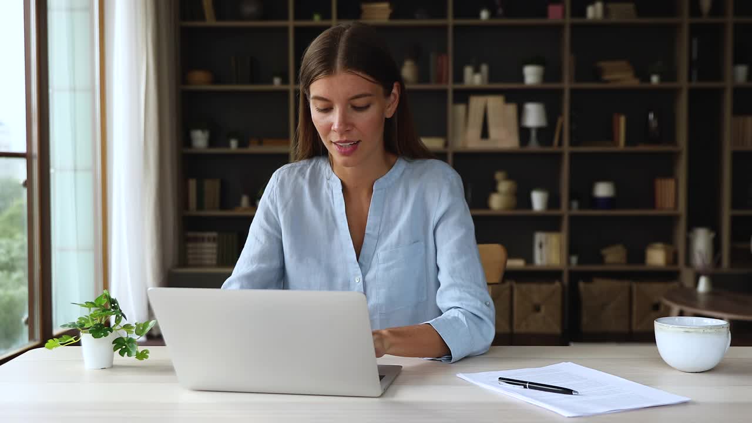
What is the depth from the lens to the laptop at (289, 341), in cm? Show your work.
Opposite edges: (171, 360), (401, 367)
True size across the view ≈ 33.1 cm
Size in the image = √((401 - 171)² + (367 - 360)²) = 230 px
Focal length ≈ 720 px
Distance = focal length · true size / size in the image = 720 · 33.1 / 230 = 103.6 cm
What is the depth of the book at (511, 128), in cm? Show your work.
Opposite edges: (511, 103), (510, 148)
True size across the view ≈ 29.7 cm
Size in the image = √((511 - 510)² + (148 - 103)²) = 45 px
Distance = focal length · true size / size in the image = 720 · 29.7 / 45 = 475.2 cm
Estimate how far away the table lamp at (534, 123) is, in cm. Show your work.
Opposite edges: (533, 101), (533, 147)
True size across the view ≈ 29.5 cm
Size in the image = 147 - 101 = 46 px
Distance = focal length · true size / size in the image = 720 · 29.5 / 46 = 461.7 cm
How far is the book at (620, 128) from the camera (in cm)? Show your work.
Opposite edges: (619, 113), (619, 147)
True size across the view ≈ 22.0 cm
Size in the image = 147 - 113 = 34 px
Distance = focal length · true size / size in the image = 720 · 22.0 / 34 = 465.9 cm
